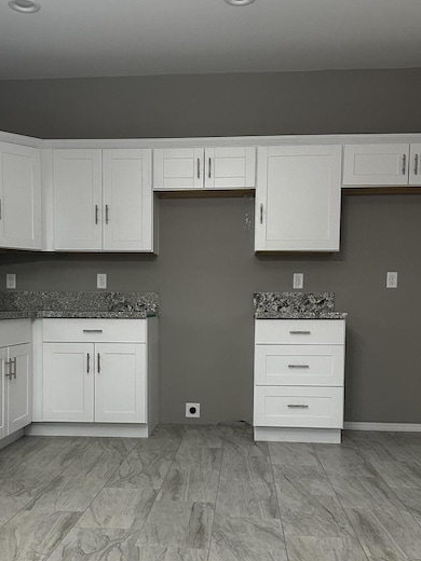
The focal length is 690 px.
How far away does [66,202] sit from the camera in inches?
192

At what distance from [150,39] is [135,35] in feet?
0.37

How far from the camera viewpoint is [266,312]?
4561mm

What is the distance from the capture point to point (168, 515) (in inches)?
114

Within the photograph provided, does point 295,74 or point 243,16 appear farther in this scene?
point 295,74

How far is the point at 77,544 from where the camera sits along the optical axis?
98.1 inches

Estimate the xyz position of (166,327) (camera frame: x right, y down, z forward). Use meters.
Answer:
(-0.33, 0.35, 5.17)

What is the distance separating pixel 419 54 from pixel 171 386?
113 inches

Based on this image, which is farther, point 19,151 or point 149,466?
point 19,151

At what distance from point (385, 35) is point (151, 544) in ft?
11.3

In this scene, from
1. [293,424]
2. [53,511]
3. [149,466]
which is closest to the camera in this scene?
[53,511]

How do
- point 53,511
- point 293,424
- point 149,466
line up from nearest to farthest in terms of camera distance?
point 53,511 < point 149,466 < point 293,424

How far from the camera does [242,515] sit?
2905 millimetres

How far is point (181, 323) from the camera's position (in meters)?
5.16

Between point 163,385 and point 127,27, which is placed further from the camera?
point 163,385

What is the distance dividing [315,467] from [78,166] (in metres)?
2.60

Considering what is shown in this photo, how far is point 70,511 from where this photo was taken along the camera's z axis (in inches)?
114

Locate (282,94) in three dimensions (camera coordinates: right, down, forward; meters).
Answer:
(0.51, -1.34, 5.16)

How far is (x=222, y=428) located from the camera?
4945 millimetres

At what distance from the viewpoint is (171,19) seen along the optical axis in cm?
421

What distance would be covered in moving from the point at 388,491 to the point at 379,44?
2.87m

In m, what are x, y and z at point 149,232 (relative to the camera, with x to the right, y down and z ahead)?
(-0.42, -0.33, 4.84)

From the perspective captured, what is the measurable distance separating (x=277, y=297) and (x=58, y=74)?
2302 millimetres
